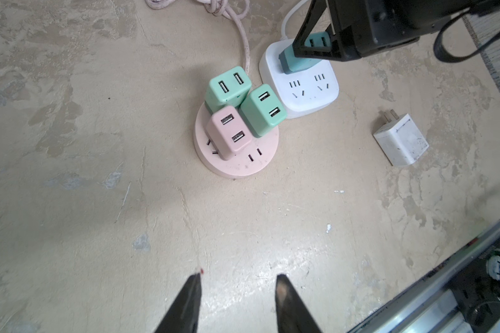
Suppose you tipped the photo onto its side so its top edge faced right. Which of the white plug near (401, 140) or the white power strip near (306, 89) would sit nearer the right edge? the white power strip
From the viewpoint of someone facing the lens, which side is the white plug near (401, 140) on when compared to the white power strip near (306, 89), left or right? left
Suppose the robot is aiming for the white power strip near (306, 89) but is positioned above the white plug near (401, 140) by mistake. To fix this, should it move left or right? left
